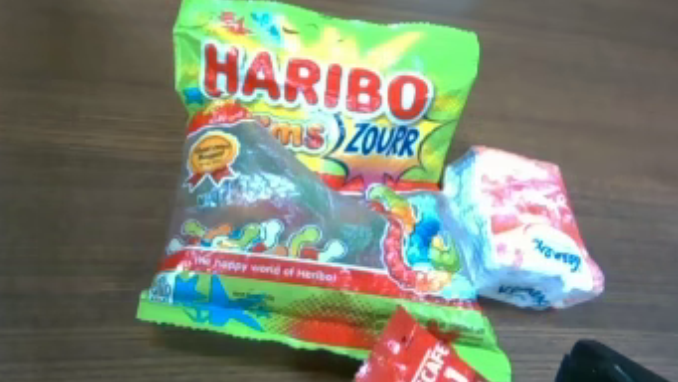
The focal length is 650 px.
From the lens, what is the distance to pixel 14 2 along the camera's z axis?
0.324m

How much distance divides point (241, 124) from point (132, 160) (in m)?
0.055

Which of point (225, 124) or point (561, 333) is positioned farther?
point (561, 333)

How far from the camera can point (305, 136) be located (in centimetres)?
28.9

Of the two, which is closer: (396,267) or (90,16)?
(396,267)

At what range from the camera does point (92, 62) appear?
31.5 centimetres

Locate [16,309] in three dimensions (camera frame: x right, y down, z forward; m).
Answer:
(-0.118, 0.044, 0.223)

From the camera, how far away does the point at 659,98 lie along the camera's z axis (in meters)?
0.466

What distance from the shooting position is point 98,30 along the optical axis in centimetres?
33.1

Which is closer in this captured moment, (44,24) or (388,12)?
(44,24)

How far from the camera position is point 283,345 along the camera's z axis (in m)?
0.253

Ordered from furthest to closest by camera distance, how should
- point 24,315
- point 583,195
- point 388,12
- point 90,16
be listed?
point 388,12 > point 583,195 > point 90,16 > point 24,315

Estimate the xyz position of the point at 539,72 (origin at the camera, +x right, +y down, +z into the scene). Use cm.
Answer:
(12.8, -7.8, 44.3)

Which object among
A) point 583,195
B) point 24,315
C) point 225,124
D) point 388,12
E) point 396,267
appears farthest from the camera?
point 388,12

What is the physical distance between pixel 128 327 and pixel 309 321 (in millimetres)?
67

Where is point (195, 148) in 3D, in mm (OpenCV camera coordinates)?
(-62, -18, 273)

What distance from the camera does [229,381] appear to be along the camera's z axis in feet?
0.777

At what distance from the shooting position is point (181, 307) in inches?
8.98

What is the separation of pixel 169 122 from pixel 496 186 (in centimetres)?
15.5

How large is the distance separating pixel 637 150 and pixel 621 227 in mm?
75

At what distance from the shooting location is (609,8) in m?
0.533

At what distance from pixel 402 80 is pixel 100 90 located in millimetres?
146

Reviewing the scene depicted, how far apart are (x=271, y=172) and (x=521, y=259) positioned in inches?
4.23
